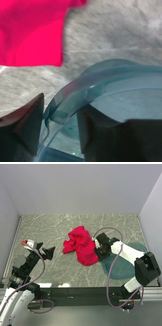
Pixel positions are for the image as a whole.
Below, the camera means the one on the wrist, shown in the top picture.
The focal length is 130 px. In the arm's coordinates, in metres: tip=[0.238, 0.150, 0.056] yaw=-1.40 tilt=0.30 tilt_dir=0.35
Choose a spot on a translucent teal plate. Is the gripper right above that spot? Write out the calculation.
Translucent teal plate: at (129, 87)
Where the gripper would land: (59, 96)
Offset right in the picture ≈ 0.056 m
Offset up in the picture ≈ 0.039 m
Picture right, in the arm's axes = (cos(yaw), sin(yaw)) = (cos(-1.40), sin(-1.40)) = (0.170, -0.985)
Picture up, in the arm's axes = (-sin(yaw), cos(yaw)) = (0.985, 0.170)
Move = offset right * picture right + offset up * picture up = 0.056 * (0.170, -0.985) + 0.039 * (0.985, 0.170) = (0.048, -0.049) m
Target = tip + move = (0.238, 0.150) + (0.048, -0.049) = (0.286, 0.101) m
Length of the move = sqrt(0.048^2 + (-0.049)^2) = 0.069 m
Lined up (within 0.02 m)? 0.069 >= 0.02, so no
